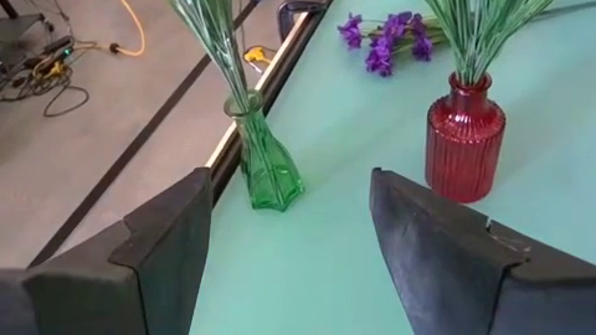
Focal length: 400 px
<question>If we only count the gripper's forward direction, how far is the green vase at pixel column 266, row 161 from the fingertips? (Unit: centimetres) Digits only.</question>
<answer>25.3</answer>
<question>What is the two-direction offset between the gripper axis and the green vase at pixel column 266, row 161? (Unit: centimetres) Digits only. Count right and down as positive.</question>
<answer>[-0.2, 11.9]</answer>
